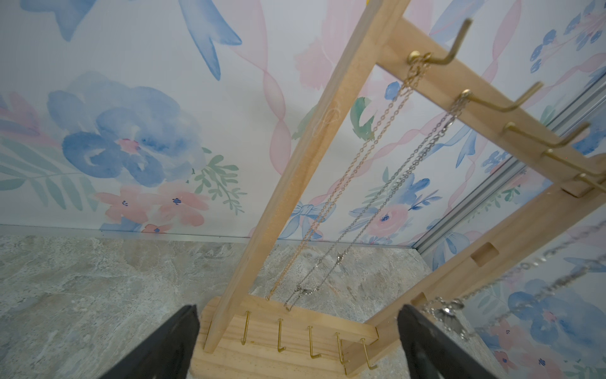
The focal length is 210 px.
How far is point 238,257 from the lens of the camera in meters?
0.382

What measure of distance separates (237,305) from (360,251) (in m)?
0.407

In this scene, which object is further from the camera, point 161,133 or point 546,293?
point 546,293

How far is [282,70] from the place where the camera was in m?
0.265

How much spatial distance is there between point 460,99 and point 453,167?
1.577ft

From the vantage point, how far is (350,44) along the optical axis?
0.118 m

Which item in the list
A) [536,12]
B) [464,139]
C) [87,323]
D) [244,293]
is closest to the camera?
[244,293]

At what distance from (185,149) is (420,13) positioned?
13.83 inches

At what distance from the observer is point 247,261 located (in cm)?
18.6

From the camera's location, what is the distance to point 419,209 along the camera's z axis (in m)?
0.591

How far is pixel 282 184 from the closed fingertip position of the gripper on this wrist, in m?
0.085

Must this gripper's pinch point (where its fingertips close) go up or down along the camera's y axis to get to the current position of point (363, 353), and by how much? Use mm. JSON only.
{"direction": "down", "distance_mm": 160}

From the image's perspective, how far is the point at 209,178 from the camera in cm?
33.0

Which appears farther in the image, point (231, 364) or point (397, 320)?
point (231, 364)

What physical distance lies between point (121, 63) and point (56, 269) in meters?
0.245

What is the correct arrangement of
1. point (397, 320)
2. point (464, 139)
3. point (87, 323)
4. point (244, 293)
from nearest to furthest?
1. point (397, 320)
2. point (244, 293)
3. point (87, 323)
4. point (464, 139)

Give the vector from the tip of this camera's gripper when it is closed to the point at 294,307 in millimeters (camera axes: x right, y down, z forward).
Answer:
(-5, 82, 166)

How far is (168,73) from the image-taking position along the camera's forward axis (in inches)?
9.13

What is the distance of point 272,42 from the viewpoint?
24.3 centimetres

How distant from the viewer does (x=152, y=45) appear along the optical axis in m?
0.213

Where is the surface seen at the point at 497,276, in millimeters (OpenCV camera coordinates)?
(189, 74, 200)

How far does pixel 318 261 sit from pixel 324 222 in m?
0.086

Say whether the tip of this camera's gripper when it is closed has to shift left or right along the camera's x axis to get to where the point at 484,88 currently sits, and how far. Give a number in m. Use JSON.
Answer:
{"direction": "right", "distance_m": 0.106}

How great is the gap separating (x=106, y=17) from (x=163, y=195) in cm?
20.5

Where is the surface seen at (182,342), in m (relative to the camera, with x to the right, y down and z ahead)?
(-0.045, 0.055, 0.082)

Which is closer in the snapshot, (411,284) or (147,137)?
(147,137)

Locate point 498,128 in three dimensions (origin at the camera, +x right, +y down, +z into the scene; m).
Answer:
(0.125, -0.038, 0.132)
